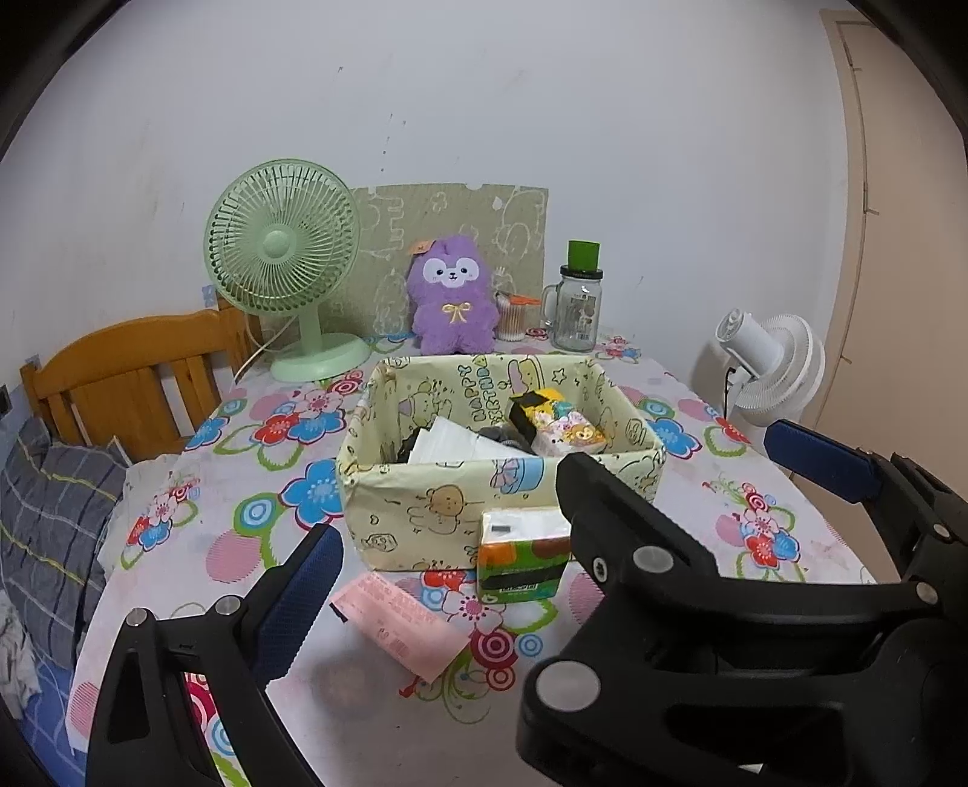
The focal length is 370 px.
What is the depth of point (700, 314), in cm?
77.3
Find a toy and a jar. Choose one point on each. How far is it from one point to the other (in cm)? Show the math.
Toy: at (454, 297), depth ≈ 55.1 cm
Jar: at (577, 315), depth ≈ 57.6 cm
Difference in the image plane ≈ 19.8 cm
Depth difference = 57.6 - 55.1 = 2.5 cm
Total distance = √(difference in the image plane² + depth difference²) = √(19.8² + 2.5²) = 20.0 cm
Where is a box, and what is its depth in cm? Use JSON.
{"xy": [423, 508], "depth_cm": 20.2}
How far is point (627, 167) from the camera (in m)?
0.576
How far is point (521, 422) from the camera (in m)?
0.286
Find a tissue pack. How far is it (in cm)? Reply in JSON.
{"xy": [523, 559], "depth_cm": 19.1}
